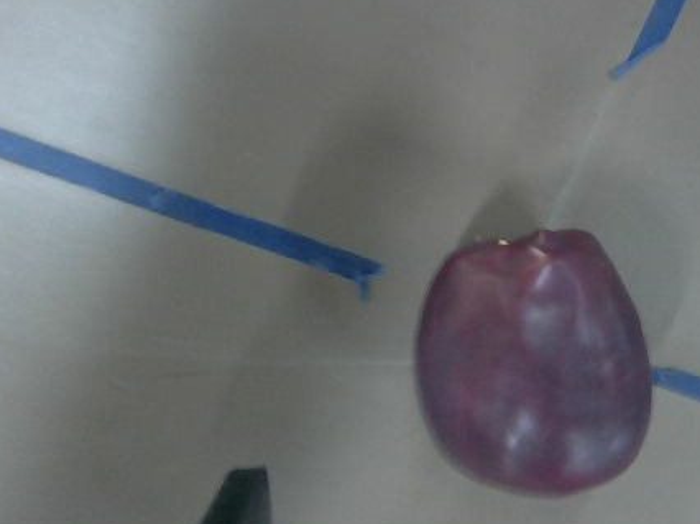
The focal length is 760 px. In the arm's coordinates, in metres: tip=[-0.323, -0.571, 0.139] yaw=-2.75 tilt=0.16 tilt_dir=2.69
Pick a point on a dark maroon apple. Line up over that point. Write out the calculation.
Dark maroon apple: pixel (529, 353)
Spot straight below the gripper: (440, 294)
Offset right in the picture: about 0.027 m
Offset up in the picture: about -0.013 m
Picture right, in the arm's axes = (cos(yaw), sin(yaw)) = (cos(-2.75), sin(-2.75)) = (-0.924, -0.382)
Picture up, in the arm's axes = (-sin(yaw), cos(yaw)) = (0.382, -0.924)
Move = offset right * picture right + offset up * picture up = 0.027 * (-0.924, -0.382) + (-0.013) * (0.382, -0.924) = (-0.030, 0.002) m
Goal = tip + move = (-0.323, -0.571) + (-0.030, 0.002) = (-0.353, -0.569) m
Length of the move = sqrt((-0.030)^2 + 0.002^2) = 0.030 m
Lined up to begin with (within 0.02 m)? 0.030 >= 0.02, so no
